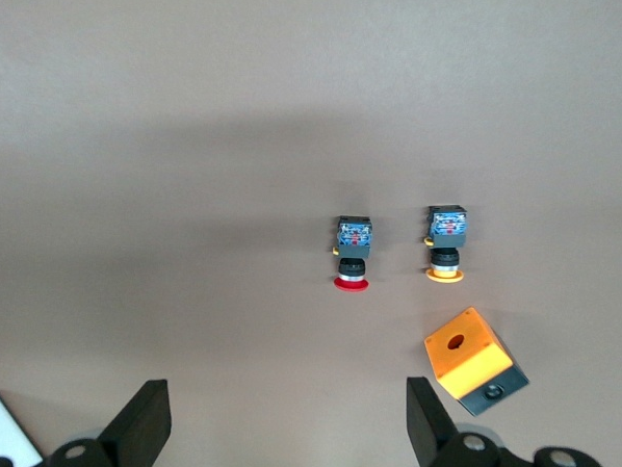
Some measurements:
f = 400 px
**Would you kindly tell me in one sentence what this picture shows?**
It shows two small button-like parts and an orange block on a plain grey surface, with black gripper fingers at the bottom edge.

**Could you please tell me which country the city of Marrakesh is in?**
Morocco

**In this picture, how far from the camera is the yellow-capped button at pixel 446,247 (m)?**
0.41

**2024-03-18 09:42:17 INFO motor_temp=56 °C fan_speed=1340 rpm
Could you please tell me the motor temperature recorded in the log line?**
56 °C

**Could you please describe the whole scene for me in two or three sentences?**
Two small devices that look like push-button switches, one with a red cap and one with a yellow cap, lie on a plain grey surface. Near them is an orange block with a dark hole in one face and a dark grey base. Black gripper parts show along the bottom edge, and a pale object is partly visible in the lower left corner.

